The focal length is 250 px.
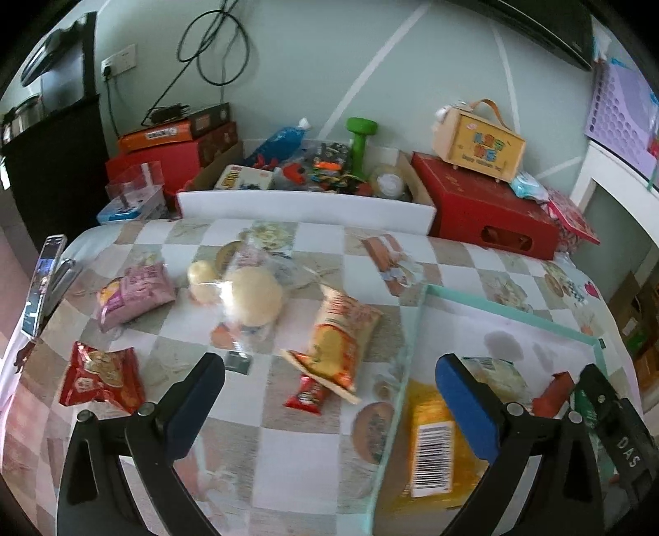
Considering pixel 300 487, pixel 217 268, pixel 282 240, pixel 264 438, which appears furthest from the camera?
pixel 282 240

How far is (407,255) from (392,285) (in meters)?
0.06

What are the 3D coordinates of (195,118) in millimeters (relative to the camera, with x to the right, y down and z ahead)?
(-267, -331, 376)

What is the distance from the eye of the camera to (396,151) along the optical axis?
0.56 metres

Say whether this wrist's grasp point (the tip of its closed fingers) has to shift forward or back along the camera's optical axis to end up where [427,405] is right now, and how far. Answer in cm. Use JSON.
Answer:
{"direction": "forward", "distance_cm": 2.2}

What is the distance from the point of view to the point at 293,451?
0.16 m

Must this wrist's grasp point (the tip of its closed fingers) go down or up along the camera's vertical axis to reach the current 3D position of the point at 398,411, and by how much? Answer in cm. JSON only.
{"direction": "down", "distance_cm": 5.4}

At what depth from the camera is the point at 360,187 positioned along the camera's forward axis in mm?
475

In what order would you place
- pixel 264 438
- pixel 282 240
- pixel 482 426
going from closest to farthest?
pixel 482 426
pixel 264 438
pixel 282 240

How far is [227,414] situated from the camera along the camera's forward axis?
0.17 meters

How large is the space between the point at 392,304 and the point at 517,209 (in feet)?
1.26

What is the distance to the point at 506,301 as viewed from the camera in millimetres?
272

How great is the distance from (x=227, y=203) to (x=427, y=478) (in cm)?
39.8

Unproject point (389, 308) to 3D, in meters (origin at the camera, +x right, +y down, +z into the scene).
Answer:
(0.064, 0.026, 0.259)

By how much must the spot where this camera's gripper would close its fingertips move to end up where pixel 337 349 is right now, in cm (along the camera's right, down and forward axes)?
(0.7, 1.4, 5.1)

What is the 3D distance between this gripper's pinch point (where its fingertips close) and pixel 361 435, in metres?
0.10

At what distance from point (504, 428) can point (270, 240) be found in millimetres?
298

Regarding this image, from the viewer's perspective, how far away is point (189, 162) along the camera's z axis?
0.41 metres

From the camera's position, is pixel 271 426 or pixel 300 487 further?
pixel 271 426

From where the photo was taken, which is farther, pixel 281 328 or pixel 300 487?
pixel 281 328

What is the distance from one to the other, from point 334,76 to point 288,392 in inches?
24.34

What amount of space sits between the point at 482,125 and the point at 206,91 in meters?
0.66

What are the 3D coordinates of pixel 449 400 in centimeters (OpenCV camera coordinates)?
(5.1, 4.9, 8.9)

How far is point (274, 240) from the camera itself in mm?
307

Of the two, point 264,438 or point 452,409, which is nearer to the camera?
point 452,409

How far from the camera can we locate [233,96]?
0.47 metres

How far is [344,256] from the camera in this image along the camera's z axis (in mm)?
299
